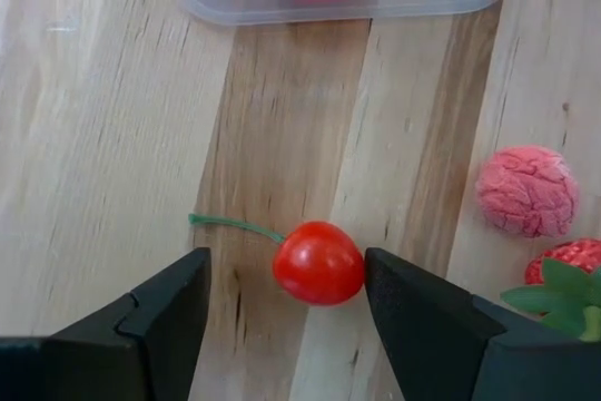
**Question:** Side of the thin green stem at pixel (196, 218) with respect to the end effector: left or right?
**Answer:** left

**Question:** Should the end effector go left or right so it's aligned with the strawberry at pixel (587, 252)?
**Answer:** right

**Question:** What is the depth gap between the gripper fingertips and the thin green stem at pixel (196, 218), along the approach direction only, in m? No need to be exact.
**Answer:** around 0.01 meters

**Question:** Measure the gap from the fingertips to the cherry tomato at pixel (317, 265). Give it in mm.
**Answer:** around 11 millimeters

